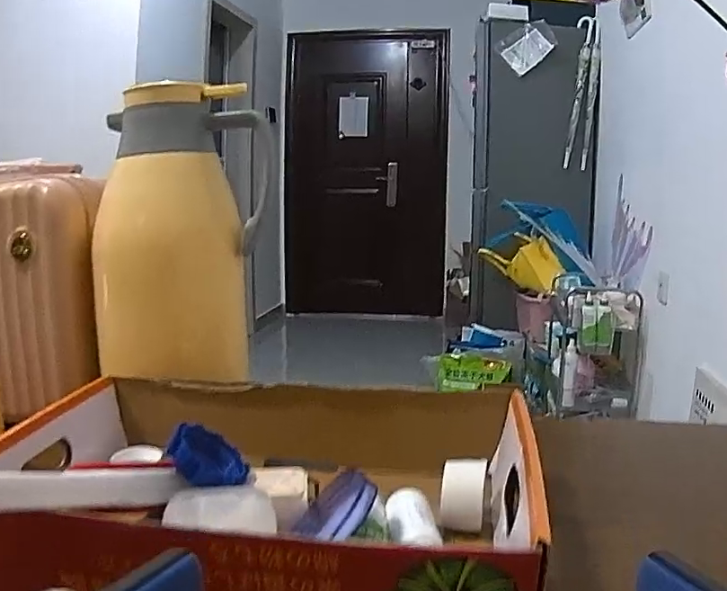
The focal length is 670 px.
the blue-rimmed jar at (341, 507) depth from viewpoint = 34 centimetres
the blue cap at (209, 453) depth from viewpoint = 40 centimetres
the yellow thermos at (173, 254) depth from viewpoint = 54 centimetres
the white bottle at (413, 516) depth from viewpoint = 37 centimetres
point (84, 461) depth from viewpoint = 46 centimetres
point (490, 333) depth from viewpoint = 298 centimetres
